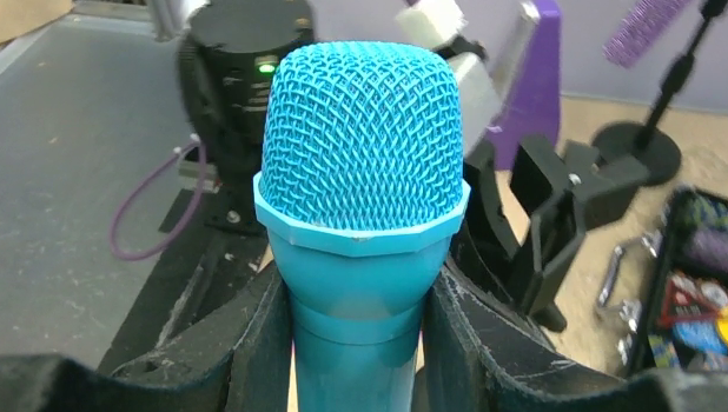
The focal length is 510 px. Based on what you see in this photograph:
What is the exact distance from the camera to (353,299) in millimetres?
108

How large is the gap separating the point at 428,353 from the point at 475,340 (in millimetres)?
40

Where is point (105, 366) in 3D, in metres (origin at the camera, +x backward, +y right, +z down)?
(-0.479, -0.244, 0.152)

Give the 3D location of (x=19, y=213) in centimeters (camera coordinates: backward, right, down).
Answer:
(-60.1, -40.9, 0.9)

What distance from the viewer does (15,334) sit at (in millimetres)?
501

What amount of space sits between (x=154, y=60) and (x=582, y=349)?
2.366 feet

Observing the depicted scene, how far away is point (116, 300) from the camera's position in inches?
20.70

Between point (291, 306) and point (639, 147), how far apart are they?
643 mm

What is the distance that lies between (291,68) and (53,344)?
516mm

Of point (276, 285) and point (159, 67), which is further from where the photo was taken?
point (159, 67)

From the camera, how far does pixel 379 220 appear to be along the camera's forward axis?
9.9 centimetres

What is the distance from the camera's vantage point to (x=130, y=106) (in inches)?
28.66

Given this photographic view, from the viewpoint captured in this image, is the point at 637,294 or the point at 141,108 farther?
the point at 141,108

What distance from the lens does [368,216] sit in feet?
0.32

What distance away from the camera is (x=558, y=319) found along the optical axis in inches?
11.00

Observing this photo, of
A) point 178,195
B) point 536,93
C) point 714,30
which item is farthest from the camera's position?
point 714,30

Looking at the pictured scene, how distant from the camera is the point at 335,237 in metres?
0.10

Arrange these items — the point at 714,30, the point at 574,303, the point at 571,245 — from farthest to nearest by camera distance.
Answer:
the point at 714,30 → the point at 574,303 → the point at 571,245

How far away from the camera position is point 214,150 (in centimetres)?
26.8

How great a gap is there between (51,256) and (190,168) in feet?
0.59

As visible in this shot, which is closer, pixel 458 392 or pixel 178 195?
pixel 458 392

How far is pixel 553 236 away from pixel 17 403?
8.20 inches

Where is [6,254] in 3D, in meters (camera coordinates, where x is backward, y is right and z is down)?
(-0.564, -0.399, 0.054)
